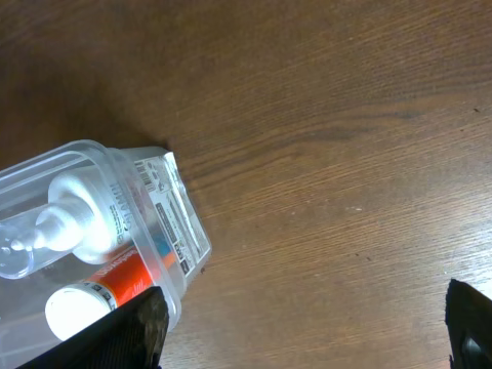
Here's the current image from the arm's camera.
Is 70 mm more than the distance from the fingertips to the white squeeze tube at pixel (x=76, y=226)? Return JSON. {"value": false}
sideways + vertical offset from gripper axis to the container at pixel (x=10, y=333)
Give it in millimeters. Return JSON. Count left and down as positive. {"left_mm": 311, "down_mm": 229}
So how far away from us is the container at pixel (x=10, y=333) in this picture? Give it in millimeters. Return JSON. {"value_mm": 361}
